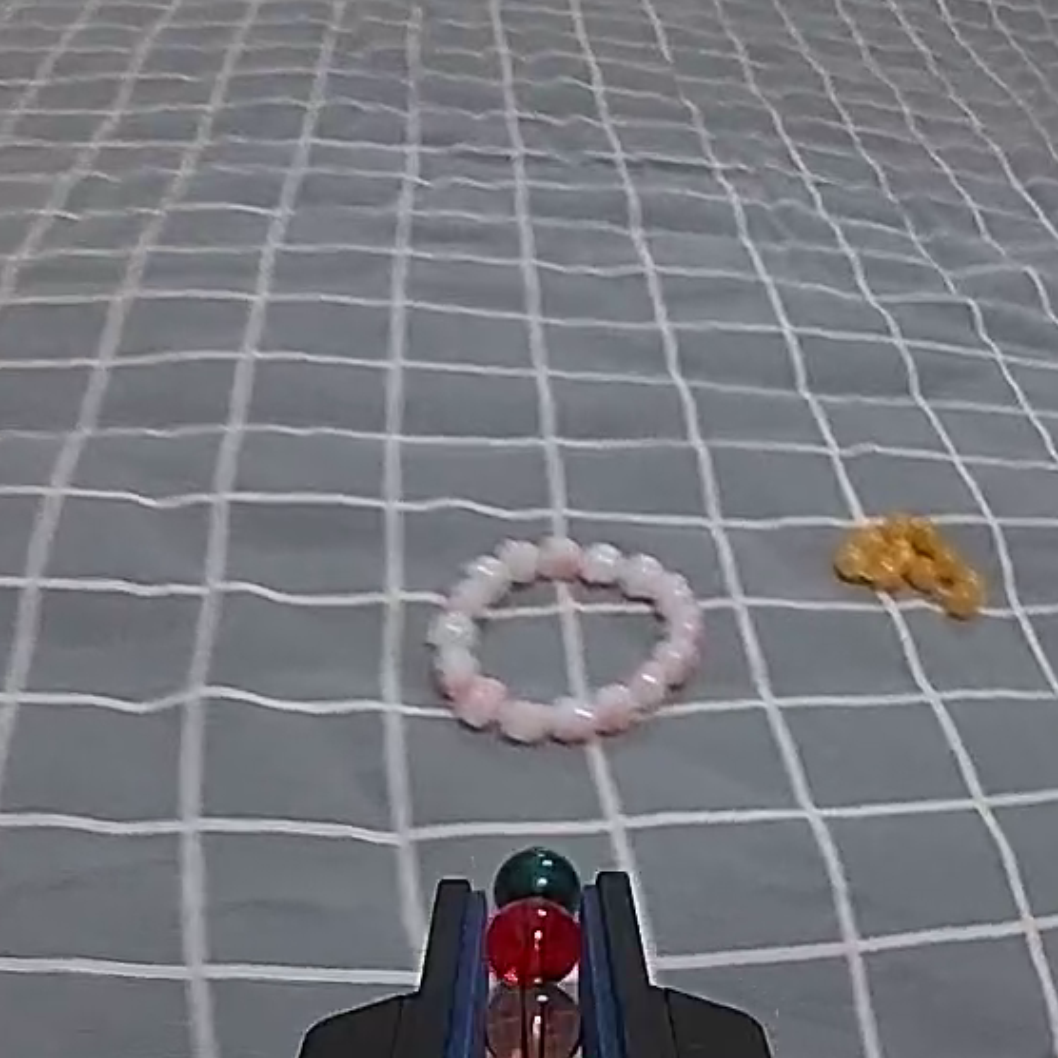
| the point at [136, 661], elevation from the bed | 0.000 meters |
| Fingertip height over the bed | 0.112 meters |
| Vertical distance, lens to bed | 0.232 meters |
